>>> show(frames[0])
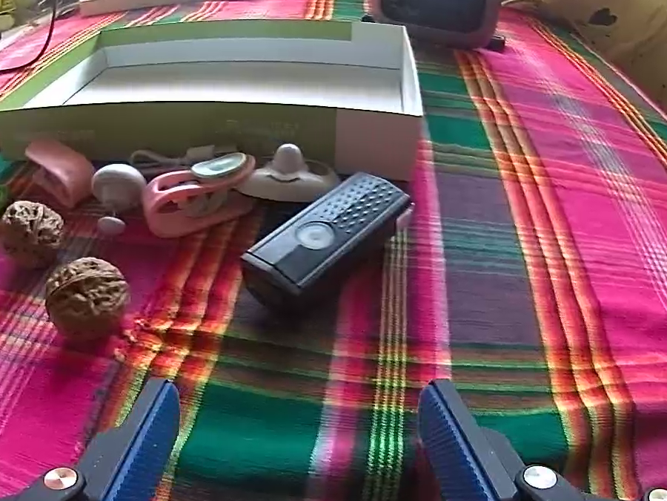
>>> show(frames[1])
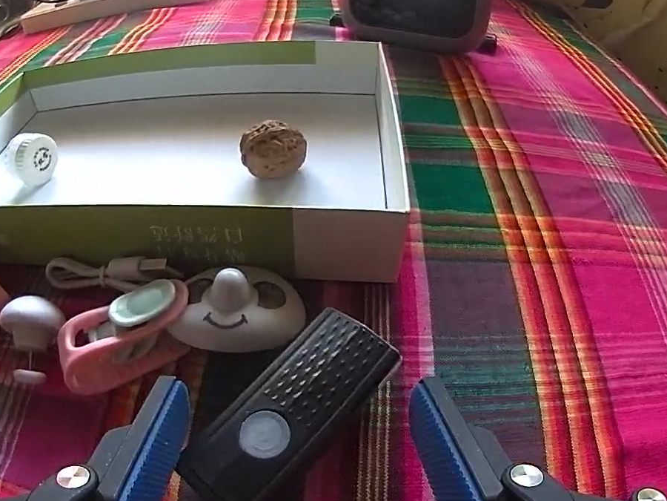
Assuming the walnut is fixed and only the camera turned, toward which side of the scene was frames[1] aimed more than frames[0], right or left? Left.
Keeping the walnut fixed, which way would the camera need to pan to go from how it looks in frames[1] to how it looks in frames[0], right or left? Right.
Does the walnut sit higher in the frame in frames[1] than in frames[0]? Yes.
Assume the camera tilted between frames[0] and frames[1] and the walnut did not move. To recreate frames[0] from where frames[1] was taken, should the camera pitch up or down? Up.
